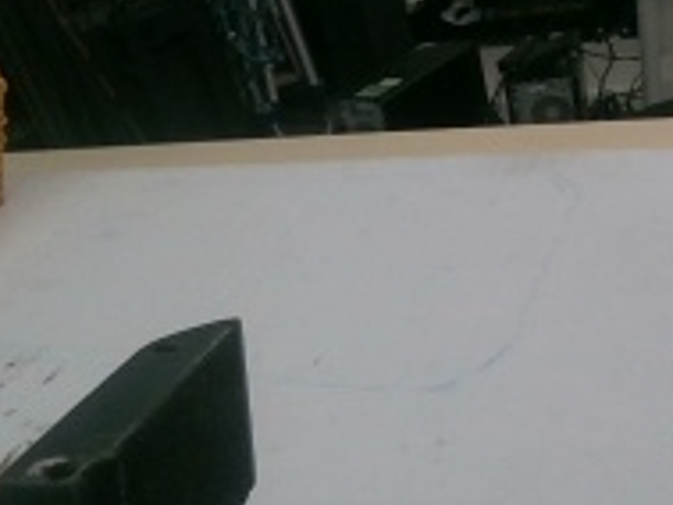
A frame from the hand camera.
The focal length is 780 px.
how far apart the surface at 19,392 and the surface at 642,225
Use centimeters.
Answer: About 27.9 centimetres.
For my depth test, please say which of the surface at 62,158 and the surface at 404,286 is the farther object.
Answer: The surface at 62,158.
Looking at this photo, what's the depth of the surface at 642,225? Use centimeters.
Answer: About 32.8 centimetres.
Tell me how far into the scene the surface at 229,286 sits, measured from the camera. Use centimeters.
Answer: About 38.7 centimetres.
Does the camera see the surface at 115,282 at a greater distance than the surface at 19,392? Reply YES or NO.
Answer: YES.
